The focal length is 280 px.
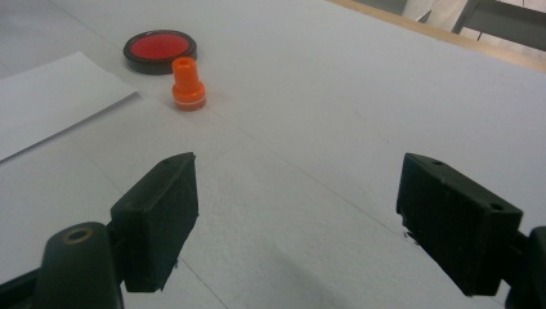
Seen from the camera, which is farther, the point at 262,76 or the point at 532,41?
the point at 532,41

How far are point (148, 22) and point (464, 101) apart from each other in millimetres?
358

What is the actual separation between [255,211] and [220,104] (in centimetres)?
10.7

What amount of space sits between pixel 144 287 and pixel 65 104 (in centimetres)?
21.7

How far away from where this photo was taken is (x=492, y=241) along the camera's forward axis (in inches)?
2.56

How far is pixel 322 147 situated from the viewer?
21.0 centimetres

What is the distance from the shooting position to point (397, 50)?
327 mm

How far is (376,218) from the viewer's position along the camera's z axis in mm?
172

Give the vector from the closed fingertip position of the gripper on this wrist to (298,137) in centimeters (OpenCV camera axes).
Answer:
(1.1, -2.0, 10.4)

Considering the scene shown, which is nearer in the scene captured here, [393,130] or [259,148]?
[259,148]

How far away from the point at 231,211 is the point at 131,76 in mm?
175

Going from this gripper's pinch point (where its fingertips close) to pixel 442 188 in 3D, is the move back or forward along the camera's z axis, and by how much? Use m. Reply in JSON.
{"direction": "back", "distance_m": 0.037}

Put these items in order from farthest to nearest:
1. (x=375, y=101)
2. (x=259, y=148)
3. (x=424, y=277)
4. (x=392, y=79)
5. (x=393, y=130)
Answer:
1. (x=392, y=79)
2. (x=375, y=101)
3. (x=393, y=130)
4. (x=259, y=148)
5. (x=424, y=277)

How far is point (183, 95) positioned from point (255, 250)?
0.133 m

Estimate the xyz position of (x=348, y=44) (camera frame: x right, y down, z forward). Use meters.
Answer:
(0.089, -0.129, 0.329)

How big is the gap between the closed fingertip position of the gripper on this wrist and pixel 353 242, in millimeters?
75

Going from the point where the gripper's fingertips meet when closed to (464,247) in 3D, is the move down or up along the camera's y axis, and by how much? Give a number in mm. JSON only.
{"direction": "down", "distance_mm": 17}

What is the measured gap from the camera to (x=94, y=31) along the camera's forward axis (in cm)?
31.4

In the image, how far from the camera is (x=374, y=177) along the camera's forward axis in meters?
0.194

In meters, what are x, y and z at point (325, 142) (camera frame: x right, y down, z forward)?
(0.040, -0.009, 0.214)

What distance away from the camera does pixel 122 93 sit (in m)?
0.236

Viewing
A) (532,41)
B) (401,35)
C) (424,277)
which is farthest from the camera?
(532,41)

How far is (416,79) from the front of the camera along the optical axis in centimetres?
28.5

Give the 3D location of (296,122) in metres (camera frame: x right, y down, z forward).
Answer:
(0.020, -0.025, 0.227)

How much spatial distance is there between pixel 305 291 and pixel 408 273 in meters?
0.058

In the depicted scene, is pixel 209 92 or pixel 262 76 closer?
pixel 209 92

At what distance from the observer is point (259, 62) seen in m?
0.288
